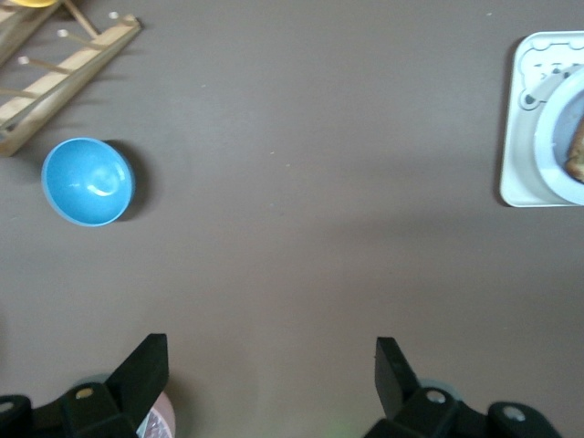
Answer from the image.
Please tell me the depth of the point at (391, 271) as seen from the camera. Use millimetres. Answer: 618 mm
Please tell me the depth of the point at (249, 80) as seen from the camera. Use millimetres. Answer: 554 mm
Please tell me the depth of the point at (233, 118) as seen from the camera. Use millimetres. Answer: 567 mm
